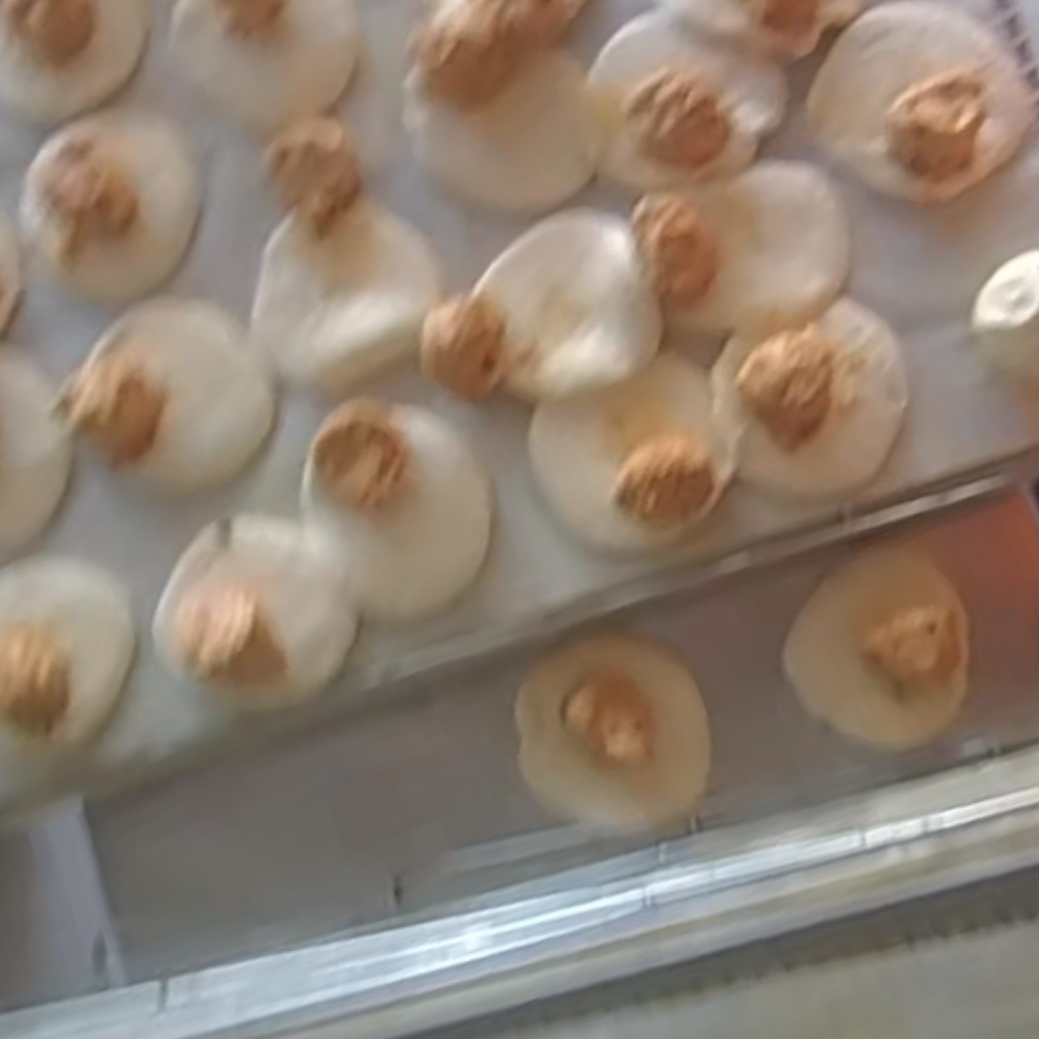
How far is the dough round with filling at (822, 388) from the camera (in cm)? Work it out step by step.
Edge pixels: (842, 298), (842, 497)
True size ≈ 8.9 cm
Size in pixels = 497 - 298 = 199 px
Focal length ≈ 1200 px
Depth = focal length × true size / size in pixels = 1200 × 8.9 / 199 = 53.7 cm
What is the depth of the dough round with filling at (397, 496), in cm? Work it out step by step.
Edge pixels: (397, 405), (397, 622)
True size ≈ 9.9 cm
Size in pixels = 622 - 405 = 217 px
Depth = focal length × true size / size in pixels = 1200 × 9.9 / 217 = 54.7 cm
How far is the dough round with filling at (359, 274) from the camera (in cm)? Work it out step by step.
Edge pixels: (333, 118), (333, 398)
True size ≈ 13.1 cm
Size in pixels = 398 - 118 = 280 px
Depth = focal length × true size / size in pixels = 1200 × 13.1 / 280 = 56.1 cm
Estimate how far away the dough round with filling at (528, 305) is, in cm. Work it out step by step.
Edge pixels: (424, 322), (663, 321)
True size ≈ 11.0 cm
Size in pixels = √((663 - 424)² + (322 - 321)²) = 239 px
Depth = focal length × true size / size in pixels = 1200 × 11.0 / 239 = 55.2 cm
